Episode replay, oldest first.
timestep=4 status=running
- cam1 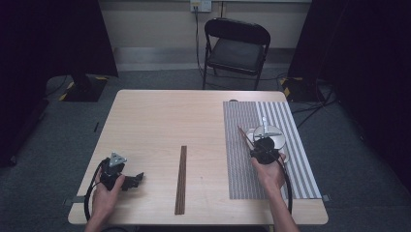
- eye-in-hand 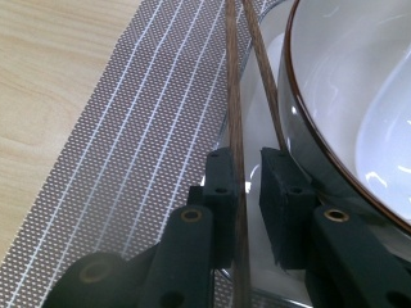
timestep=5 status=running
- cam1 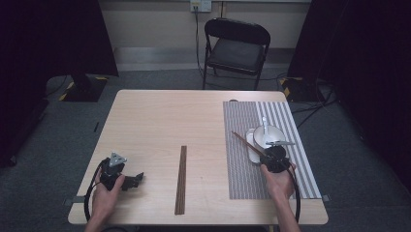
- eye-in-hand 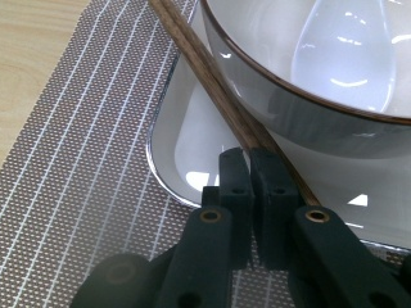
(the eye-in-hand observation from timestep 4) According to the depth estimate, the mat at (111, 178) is fourteen centimetres from the camera.
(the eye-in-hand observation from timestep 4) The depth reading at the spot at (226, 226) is eight centimetres.
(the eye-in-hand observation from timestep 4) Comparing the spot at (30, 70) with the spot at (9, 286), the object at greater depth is the spot at (30, 70).
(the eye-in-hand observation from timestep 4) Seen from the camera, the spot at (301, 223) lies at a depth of seven centimetres.
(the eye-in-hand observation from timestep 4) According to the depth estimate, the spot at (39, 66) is seventeen centimetres from the camera.
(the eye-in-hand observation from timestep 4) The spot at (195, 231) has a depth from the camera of six centimetres.
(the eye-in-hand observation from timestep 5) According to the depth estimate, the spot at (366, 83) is eleven centimetres from the camera.
